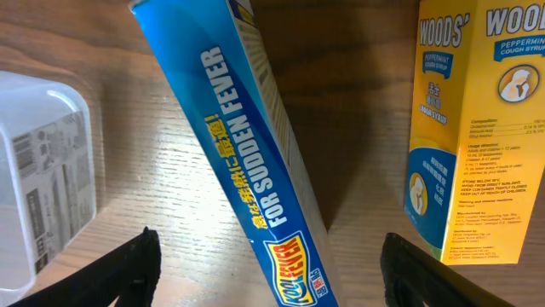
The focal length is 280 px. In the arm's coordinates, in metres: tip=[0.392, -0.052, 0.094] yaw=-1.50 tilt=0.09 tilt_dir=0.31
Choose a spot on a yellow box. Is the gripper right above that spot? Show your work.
Yellow box: at (478, 149)
Where the gripper would land: (269, 251)
Gap right in the picture ≈ 0.095 m
Gap up in the picture ≈ 0.024 m
Picture right, in the arm's axes = (cos(yaw), sin(yaw)) = (cos(-1.50), sin(-1.50)) = (0.071, -0.997)
Picture up, in the arm's axes = (-sin(yaw), cos(yaw)) = (0.997, 0.071)
Move = gap right · picture right + gap up · picture up = 0.095 · (0.071, -0.997) + 0.024 · (0.997, 0.071) = (0.031, -0.093) m
Goal = tip + move = (0.392, -0.052) + (0.031, -0.093) = (0.423, -0.145) m
Distance to move = √(0.031² + (-0.093)²) = 0.098 m
Lined up (within 0.02 m)? 0.098 ≥ 0.02, so no
